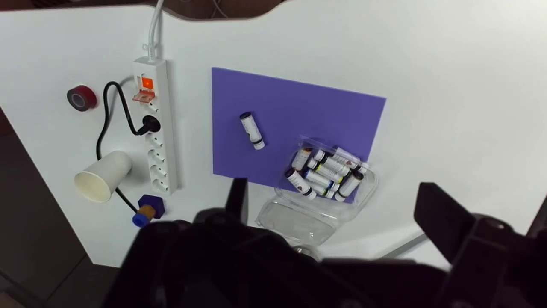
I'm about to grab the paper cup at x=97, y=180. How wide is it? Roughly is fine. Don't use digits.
eighty-one millimetres
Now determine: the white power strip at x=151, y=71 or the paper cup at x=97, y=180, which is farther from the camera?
the paper cup
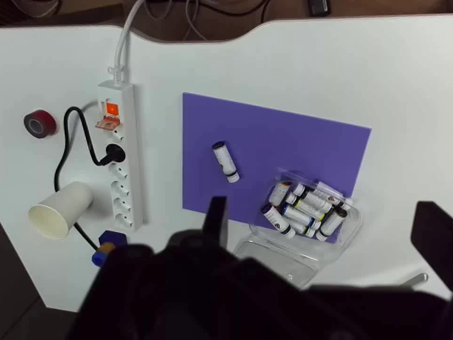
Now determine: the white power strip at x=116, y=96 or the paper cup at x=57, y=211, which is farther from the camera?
the paper cup
